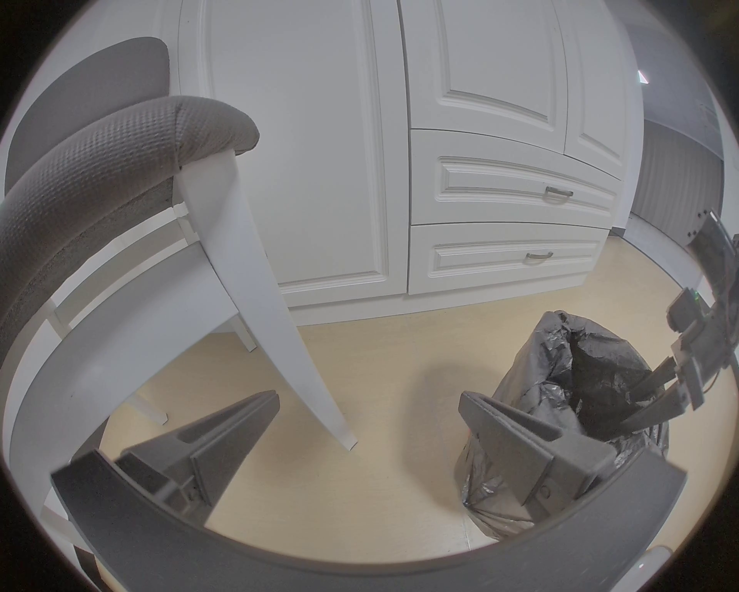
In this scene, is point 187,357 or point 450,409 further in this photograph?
point 187,357

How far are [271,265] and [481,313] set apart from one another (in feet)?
1.884

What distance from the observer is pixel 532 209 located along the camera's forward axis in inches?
14.69

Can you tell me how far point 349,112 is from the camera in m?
0.253

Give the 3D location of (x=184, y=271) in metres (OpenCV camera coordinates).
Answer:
(-0.074, -0.010, 0.063)

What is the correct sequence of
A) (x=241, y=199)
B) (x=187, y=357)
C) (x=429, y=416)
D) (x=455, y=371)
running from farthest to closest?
(x=187, y=357), (x=455, y=371), (x=429, y=416), (x=241, y=199)

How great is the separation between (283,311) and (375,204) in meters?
0.318

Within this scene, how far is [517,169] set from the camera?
1.040 feet

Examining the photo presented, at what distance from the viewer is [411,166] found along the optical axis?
31.8 cm

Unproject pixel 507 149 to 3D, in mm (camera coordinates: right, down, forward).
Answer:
(282, -296, 292)

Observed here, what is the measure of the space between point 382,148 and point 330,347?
1.481 ft

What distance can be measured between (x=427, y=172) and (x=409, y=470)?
20.86 inches

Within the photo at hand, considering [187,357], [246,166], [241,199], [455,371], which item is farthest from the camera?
[187,357]

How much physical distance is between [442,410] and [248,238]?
1.378ft

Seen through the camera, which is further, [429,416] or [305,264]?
[305,264]

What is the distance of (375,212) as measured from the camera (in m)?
0.370

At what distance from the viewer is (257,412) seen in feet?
0.241

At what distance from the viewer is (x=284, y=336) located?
115 mm

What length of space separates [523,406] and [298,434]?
37.6cm

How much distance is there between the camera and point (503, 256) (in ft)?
1.493

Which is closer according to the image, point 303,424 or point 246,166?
point 246,166

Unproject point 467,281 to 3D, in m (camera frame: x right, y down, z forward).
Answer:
(0.263, -0.042, 0.495)

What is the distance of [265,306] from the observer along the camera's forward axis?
99 mm
